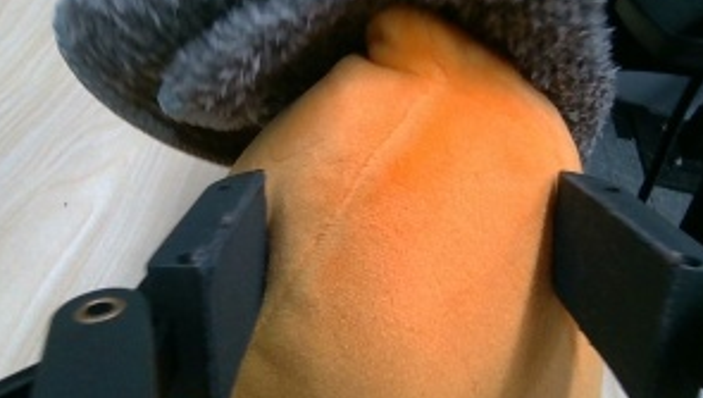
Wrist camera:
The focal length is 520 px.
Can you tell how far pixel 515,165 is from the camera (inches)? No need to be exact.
4 inches
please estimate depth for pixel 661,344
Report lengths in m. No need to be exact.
0.07 meters
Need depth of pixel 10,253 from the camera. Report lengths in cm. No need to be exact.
21 centimeters
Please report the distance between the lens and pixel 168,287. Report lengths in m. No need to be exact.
0.06 meters
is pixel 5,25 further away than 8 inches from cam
Yep
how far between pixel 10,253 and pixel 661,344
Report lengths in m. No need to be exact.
0.22 meters
